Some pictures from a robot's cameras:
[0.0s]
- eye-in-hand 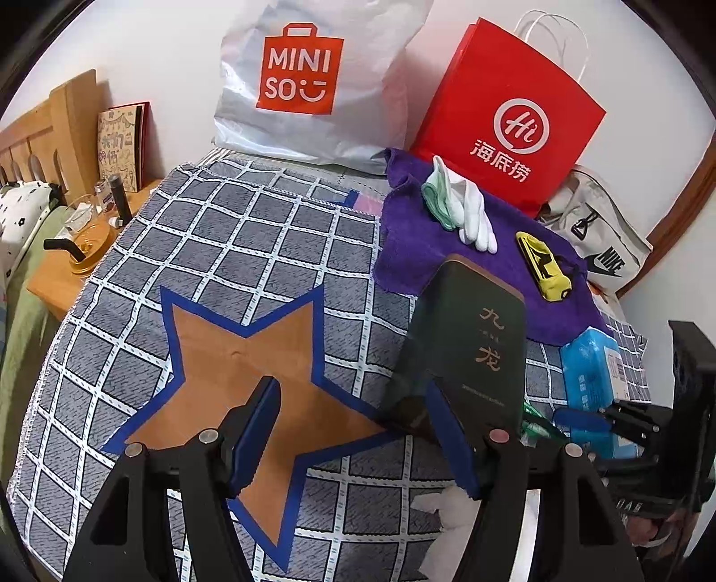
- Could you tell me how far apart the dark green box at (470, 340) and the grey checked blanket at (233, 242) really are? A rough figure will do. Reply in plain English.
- Looks like 20 centimetres.
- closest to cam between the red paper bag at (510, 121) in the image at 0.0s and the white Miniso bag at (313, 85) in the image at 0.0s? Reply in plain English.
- The white Miniso bag is closer.
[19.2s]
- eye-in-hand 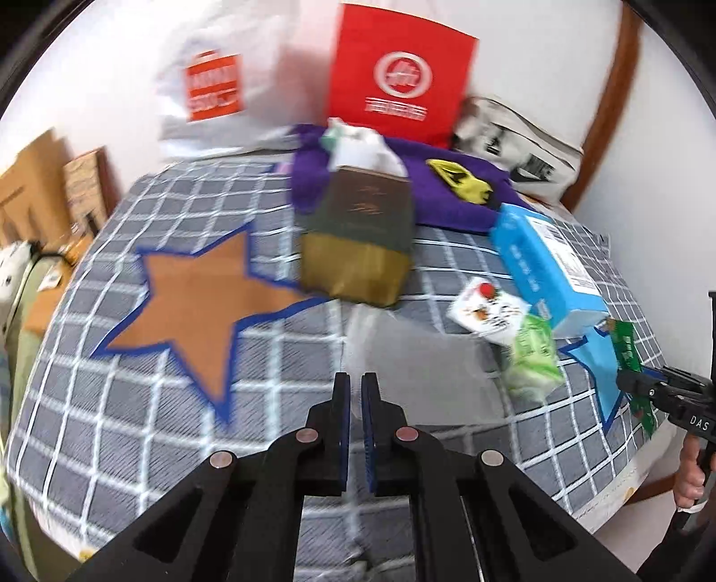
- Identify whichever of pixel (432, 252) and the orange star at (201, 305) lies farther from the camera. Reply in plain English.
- pixel (432, 252)
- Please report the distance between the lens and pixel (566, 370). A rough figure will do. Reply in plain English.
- I'd say 21 centimetres.
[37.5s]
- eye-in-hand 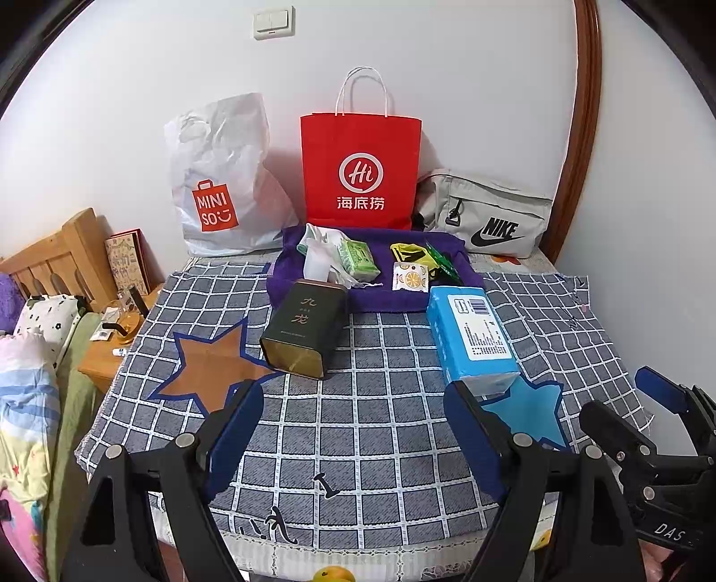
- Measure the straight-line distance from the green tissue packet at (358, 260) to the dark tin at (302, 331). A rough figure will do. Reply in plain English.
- About 19 centimetres, straight-line.
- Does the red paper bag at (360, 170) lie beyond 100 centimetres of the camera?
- Nope.
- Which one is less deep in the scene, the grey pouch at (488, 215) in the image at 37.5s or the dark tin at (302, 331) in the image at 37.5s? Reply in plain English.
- Closer: the dark tin
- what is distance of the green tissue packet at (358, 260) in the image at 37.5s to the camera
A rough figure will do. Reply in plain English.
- I'd estimate 45 centimetres.
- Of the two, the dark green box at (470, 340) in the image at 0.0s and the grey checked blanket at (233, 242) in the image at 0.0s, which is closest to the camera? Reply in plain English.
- Should be the dark green box.
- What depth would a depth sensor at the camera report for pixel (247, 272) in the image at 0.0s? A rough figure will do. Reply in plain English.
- 21 centimetres, roughly.
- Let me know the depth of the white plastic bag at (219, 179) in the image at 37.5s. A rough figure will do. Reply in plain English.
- I'd say 40 centimetres.
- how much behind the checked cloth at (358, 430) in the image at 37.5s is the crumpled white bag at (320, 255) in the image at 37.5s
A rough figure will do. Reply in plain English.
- The crumpled white bag at (320, 255) in the image at 37.5s is 12 centimetres farther back.
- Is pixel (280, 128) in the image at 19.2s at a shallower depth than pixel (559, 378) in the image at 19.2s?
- Nope.
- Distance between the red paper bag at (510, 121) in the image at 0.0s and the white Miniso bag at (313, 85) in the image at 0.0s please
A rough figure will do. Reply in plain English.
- Estimated: 25 centimetres.
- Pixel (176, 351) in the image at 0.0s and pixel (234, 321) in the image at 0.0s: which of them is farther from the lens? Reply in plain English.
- The more distant is pixel (234, 321) in the image at 0.0s.
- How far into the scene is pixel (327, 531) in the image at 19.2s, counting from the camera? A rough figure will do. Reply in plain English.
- It's 12 centimetres away.
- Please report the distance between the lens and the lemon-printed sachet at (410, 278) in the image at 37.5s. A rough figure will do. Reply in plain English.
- 46 centimetres, roughly.
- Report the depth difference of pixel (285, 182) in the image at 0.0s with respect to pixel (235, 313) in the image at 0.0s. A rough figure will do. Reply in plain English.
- 9 centimetres more distance.
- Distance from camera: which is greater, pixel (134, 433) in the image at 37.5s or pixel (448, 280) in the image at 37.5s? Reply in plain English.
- Pixel (448, 280) in the image at 37.5s sits farther back.
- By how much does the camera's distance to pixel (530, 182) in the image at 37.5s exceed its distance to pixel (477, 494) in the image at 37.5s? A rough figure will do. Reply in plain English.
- Approximately 37 centimetres.
